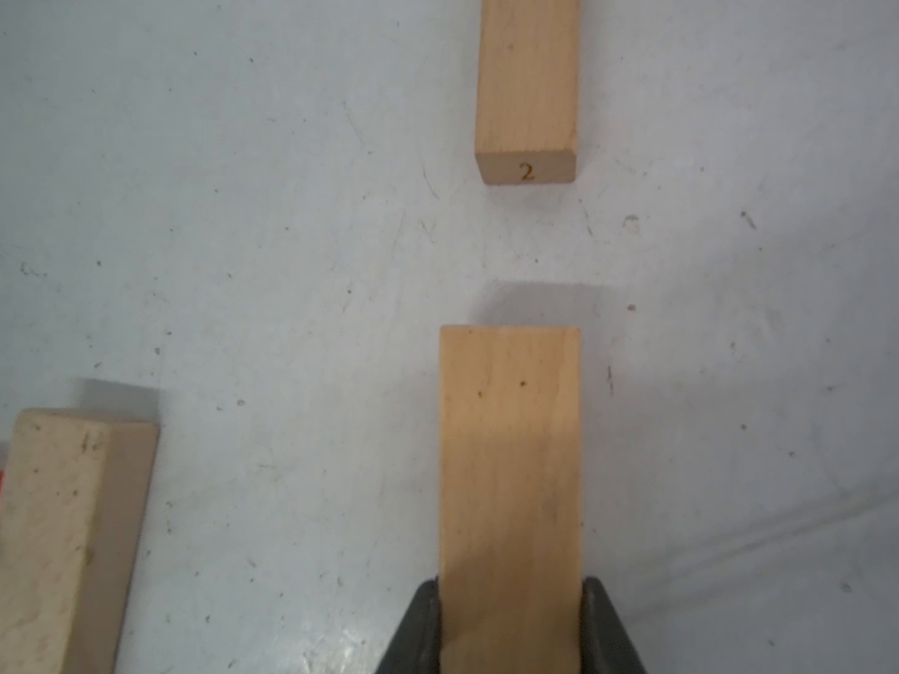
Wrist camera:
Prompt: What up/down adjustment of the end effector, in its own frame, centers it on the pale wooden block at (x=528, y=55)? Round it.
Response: The TCP, moving up or down in the end effector's frame to center on the pale wooden block at (x=528, y=55), needs to go 11 cm up.

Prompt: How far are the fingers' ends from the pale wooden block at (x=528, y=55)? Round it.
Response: Around 12 cm to the pale wooden block at (x=528, y=55).

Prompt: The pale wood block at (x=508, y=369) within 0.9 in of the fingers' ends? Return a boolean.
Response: False

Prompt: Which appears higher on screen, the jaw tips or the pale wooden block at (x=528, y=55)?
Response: In the shot, the pale wooden block at (x=528, y=55) appears higher than the jaw tips.

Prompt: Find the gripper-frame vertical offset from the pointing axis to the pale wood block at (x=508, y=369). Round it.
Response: In gripper coordinates, the vertical correction needed to align with the pale wood block at (x=508, y=369) is 5 cm up.

